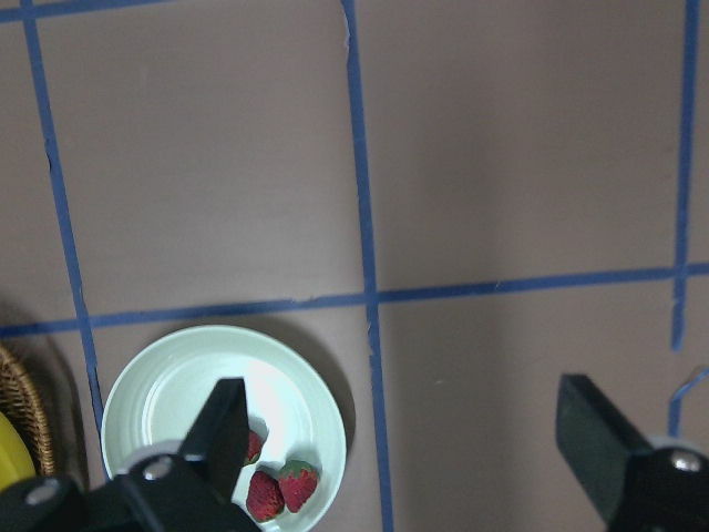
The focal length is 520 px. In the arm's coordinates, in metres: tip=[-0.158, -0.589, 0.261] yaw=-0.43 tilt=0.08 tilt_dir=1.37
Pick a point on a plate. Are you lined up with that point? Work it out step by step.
Plate: at (161, 390)
Where the gripper would land: (391, 271)
Error right in the image: about -0.190 m
Error up in the image: about -0.097 m
Image right, in the arm's axes = (cos(yaw), sin(yaw)) = (cos(-0.43), sin(-0.43)) = (0.909, -0.417)
Image up, in the arm's axes = (-sin(yaw), cos(yaw)) = (0.417, 0.909)
Move = error right * image right + error up * image up = -0.190 * (0.909, -0.417) + (-0.097) * (0.417, 0.909) = (-0.213, -0.009) m
New position = tip + move = (-0.158, -0.589) + (-0.213, -0.009) = (-0.371, -0.598) m
Distance to move = sqrt((-0.213)^2 + (-0.009)^2) = 0.213 m
Lined up (within 0.02 m)? 0.213 >= 0.02, so no
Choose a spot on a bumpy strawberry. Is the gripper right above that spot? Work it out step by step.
Bumpy strawberry: at (299, 476)
Where the gripper would land: (391, 271)
Error right in the image: about -0.074 m
Error up in the image: about -0.159 m
Image right, in the arm's axes = (cos(yaw), sin(yaw)) = (cos(-0.43), sin(-0.43)) = (0.909, -0.417)
Image up, in the arm's axes = (-sin(yaw), cos(yaw)) = (0.417, 0.909)
Move = error right * image right + error up * image up = -0.074 * (0.909, -0.417) + (-0.159) * (0.417, 0.909) = (-0.134, -0.114) m
New position = tip + move = (-0.158, -0.589) + (-0.134, -0.114) = (-0.292, -0.703) m
Distance to move = sqrt((-0.134)^2 + (-0.114)^2) = 0.176 m
Lined up (within 0.02 m)? 0.176 >= 0.02, so no
